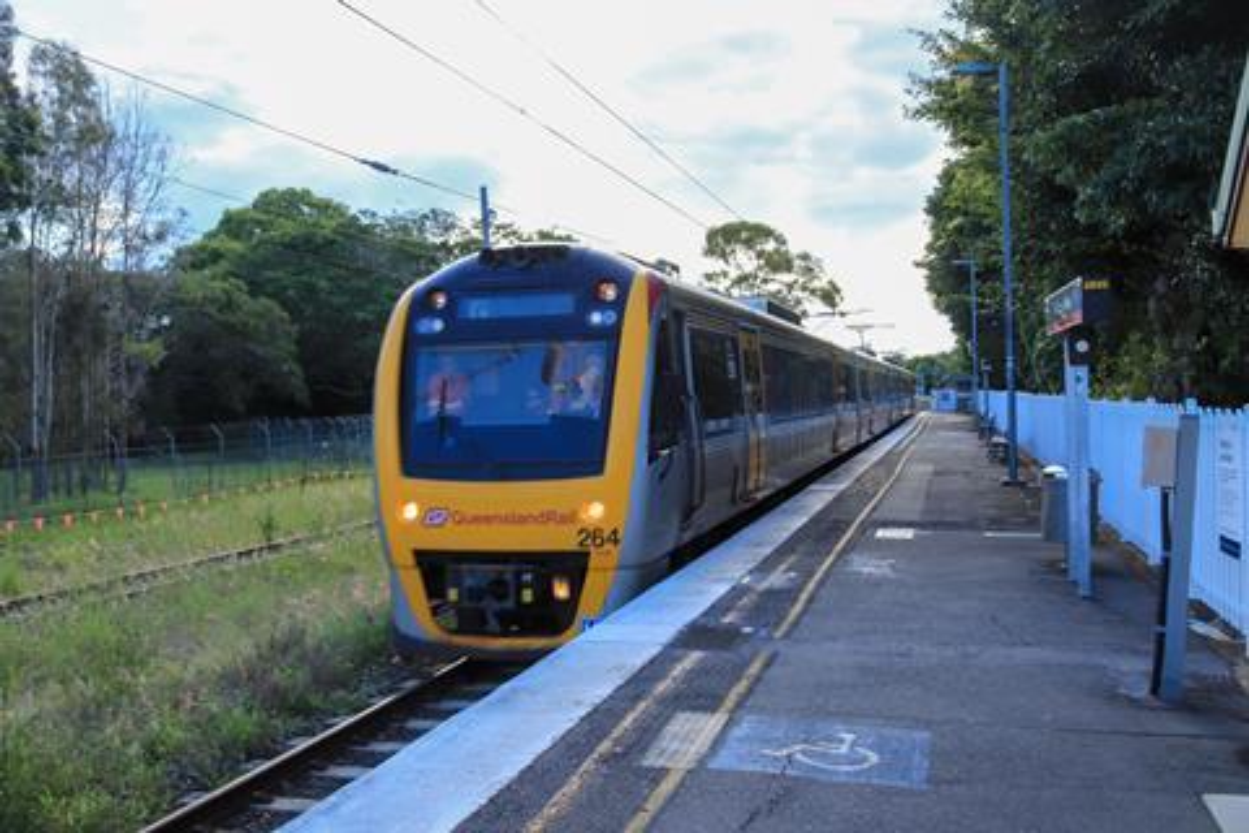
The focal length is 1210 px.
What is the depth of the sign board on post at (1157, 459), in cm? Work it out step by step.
Edges: (1161, 423), (1158, 488)
Physical span ≈ 37.6 cm
Span in pixels = sqrt((1161 - 1158)^2 + (488 - 423)^2) = 65 px
Depth = focal length * physical span / span in pixels = 1210 * 37.6 / 65 = 699.9 cm
